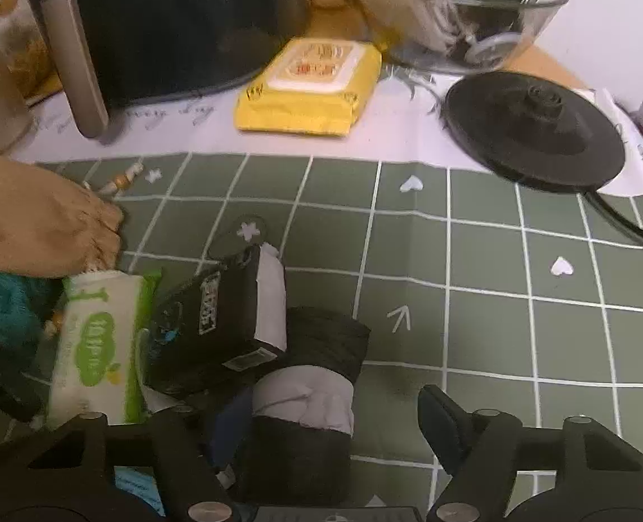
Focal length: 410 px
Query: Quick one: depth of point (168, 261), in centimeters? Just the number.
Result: 25.2
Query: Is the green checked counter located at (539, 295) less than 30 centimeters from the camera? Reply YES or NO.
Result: YES
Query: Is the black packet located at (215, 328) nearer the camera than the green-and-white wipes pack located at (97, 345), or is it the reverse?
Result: black packet
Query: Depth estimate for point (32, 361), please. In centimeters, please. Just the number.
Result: 21.6
